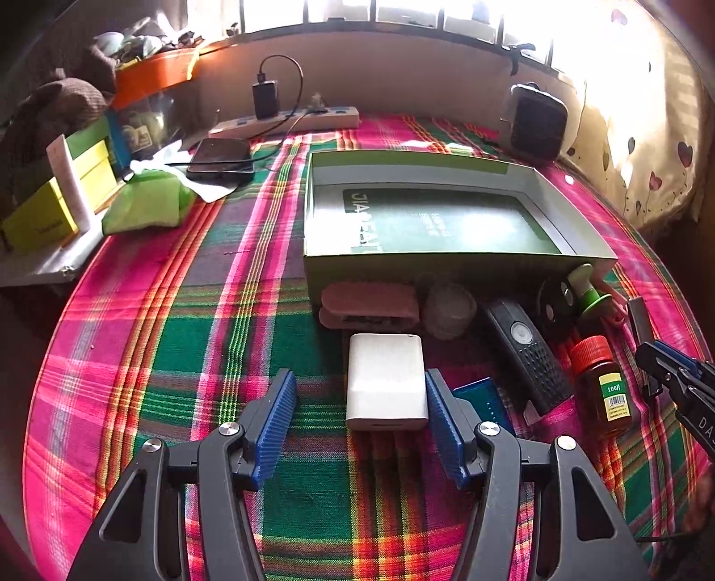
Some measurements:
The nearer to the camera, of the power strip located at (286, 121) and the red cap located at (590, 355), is the red cap.
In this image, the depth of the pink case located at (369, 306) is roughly 0.128 m.
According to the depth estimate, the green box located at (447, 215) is 0.214 m from the camera.
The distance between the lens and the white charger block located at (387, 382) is 0.107 m.
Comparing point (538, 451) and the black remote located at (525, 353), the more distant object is the black remote located at (525, 353).
